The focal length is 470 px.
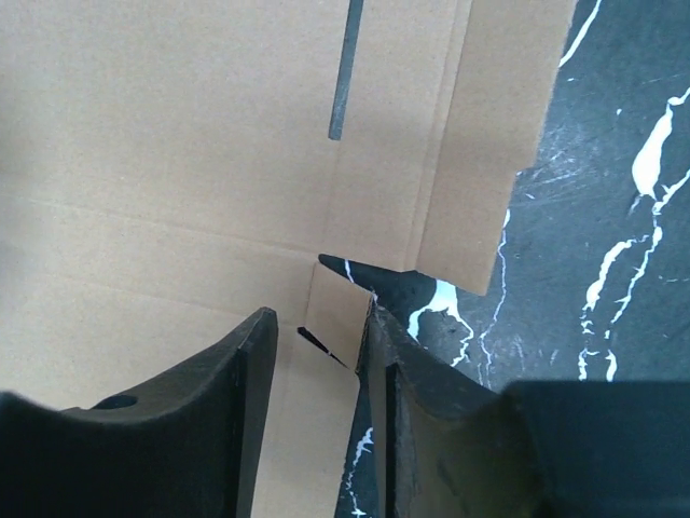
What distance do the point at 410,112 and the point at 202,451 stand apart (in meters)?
0.12

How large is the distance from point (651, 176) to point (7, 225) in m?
0.24

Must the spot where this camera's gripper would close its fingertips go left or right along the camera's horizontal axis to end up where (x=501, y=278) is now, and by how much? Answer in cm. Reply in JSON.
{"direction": "right", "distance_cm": 6.4}

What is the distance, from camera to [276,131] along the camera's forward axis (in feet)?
0.54

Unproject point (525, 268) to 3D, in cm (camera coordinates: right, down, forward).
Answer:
(6.3, 0.3, 16.4)

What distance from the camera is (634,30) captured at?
14.6 centimetres

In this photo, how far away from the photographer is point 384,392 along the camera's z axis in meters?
0.10

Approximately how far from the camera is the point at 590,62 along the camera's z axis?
149mm

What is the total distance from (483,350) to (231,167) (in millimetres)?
113

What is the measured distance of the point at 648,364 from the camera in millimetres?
166

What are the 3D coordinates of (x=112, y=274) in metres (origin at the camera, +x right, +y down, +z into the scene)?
(-0.091, 0.006, 0.181)

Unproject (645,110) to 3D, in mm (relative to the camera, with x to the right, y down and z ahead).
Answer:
(97, -48, 150)

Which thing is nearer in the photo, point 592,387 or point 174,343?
point 592,387

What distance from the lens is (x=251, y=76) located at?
16.1 centimetres

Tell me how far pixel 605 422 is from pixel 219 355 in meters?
0.08

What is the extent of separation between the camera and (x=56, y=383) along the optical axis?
0.634ft

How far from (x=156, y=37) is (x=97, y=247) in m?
0.08

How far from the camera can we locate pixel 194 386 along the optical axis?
0.08 meters

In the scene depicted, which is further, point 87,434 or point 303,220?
point 303,220

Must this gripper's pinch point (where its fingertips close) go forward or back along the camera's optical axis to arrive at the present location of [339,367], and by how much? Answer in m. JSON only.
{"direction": "forward", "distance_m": 0.029}

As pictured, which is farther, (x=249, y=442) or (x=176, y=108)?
(x=176, y=108)

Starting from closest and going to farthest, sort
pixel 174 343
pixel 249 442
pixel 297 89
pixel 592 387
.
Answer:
pixel 592 387, pixel 249 442, pixel 297 89, pixel 174 343

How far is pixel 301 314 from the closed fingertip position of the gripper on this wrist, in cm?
2.8

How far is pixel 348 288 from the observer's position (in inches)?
6.77

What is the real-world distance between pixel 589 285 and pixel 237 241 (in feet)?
0.41

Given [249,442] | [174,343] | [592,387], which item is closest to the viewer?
[592,387]

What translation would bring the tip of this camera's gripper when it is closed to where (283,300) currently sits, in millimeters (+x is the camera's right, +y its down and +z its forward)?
(-15, -4, 27)
